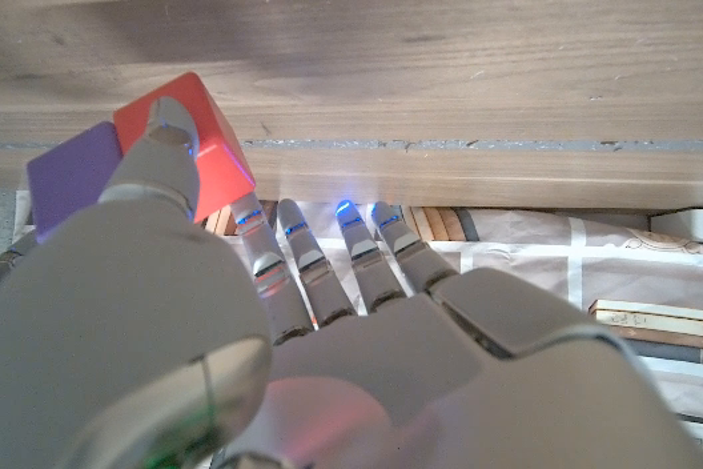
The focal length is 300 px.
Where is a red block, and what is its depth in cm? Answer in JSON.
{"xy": [203, 127], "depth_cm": 11.7}
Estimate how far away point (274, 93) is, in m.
0.22
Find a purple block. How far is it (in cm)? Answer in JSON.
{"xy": [67, 173], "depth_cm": 11.6}
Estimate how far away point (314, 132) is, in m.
0.28
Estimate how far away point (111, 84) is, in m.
0.23
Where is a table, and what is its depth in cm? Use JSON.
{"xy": [449, 80], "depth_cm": 19.2}
